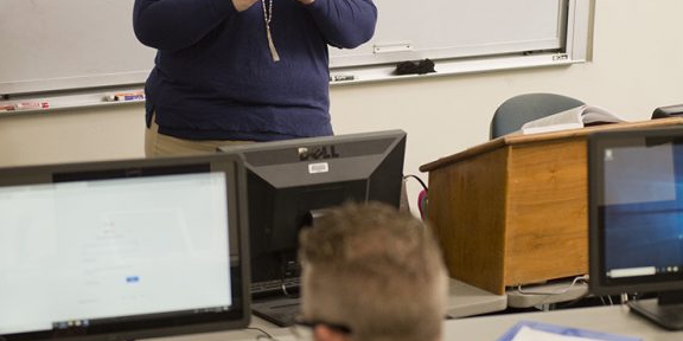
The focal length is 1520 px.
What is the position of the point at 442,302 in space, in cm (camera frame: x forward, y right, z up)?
(197, 13, -17)

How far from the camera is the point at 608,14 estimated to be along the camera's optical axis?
5.63 metres

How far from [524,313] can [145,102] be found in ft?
5.41

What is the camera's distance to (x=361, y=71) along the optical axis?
5165mm

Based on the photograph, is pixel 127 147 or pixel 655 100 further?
pixel 655 100

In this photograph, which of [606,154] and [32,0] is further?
[32,0]

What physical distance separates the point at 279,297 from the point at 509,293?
516 mm

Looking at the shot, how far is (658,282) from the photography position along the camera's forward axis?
3.09 m

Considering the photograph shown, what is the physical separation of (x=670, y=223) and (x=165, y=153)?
1.61m

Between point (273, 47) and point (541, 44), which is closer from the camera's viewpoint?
point (273, 47)

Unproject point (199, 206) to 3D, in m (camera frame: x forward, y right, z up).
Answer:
(2.82, -0.26, -0.07)

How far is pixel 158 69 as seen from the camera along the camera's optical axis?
421 cm

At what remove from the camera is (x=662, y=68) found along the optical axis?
19.0 ft

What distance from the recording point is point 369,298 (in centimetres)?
192

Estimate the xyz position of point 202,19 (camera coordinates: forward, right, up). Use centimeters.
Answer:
(391, -36, 39)

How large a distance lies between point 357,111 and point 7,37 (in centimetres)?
126

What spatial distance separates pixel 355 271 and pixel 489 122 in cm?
358

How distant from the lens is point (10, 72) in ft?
14.8

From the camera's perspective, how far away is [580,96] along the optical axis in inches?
222

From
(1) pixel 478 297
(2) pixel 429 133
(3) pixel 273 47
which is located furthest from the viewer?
(2) pixel 429 133

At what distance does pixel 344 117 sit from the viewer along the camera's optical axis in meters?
5.14

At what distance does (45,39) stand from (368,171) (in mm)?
1597

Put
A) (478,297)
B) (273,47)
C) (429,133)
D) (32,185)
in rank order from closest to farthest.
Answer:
(32,185) → (478,297) → (273,47) → (429,133)
